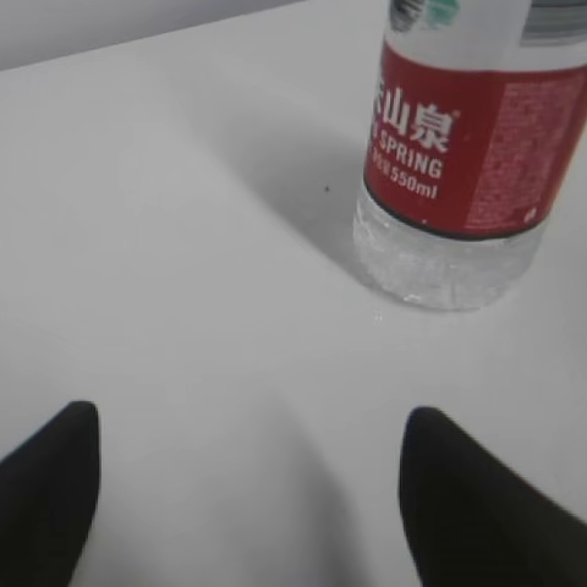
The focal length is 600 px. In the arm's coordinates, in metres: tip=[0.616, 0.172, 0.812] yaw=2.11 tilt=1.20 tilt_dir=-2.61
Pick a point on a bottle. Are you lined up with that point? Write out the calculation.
Bottle: at (471, 159)
Going straight down, the gripper lands at: (252, 509)
Gap right in the image ≈ 0.049 m
Gap up in the image ≈ 0.058 m
Image right, in the arm's axes = (cos(yaw), sin(yaw)) = (cos(2.11), sin(2.11)) = (-0.513, 0.858)
Image up, in the arm's axes = (-sin(yaw), cos(yaw)) = (-0.858, -0.513)
Move = gap right · image right + gap up · image up = 0.049 · (-0.513, 0.858) + 0.058 · (-0.858, -0.513) = (-0.075, 0.012) m
Goal = tip + move = (0.616, 0.172) + (-0.075, 0.012) = (0.541, 0.184) m
Length of the move = √((-0.075)² + 0.012²) = 0.076 m
Lined up (within 0.02 m)? 0.076 ≥ 0.02, so no
